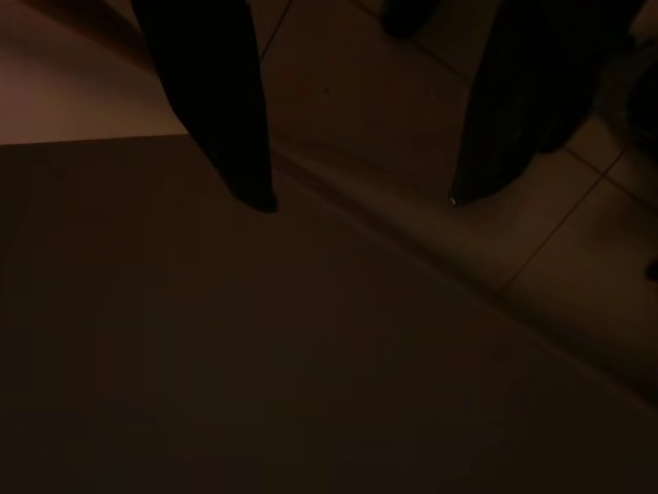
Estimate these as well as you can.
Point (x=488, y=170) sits 3.4 in from the camera.
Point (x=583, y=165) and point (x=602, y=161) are 1.4 in apart.
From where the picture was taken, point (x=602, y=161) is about 25.9 in away.
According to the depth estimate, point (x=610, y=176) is 26.2 in from the camera.
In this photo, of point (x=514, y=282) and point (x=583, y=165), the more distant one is point (x=514, y=282).
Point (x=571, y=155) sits 25.6 in from the camera.
